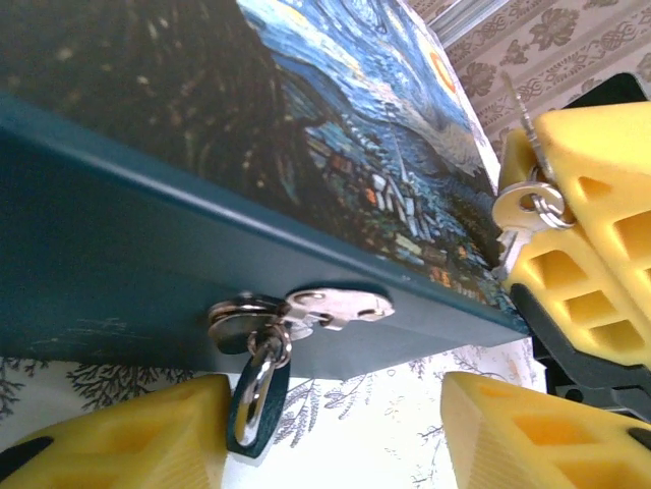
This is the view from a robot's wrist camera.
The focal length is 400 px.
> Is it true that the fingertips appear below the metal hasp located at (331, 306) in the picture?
Yes.
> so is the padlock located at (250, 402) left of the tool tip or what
Yes.
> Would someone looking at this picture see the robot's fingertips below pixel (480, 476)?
No.
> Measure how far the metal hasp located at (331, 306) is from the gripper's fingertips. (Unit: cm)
3.4 cm.
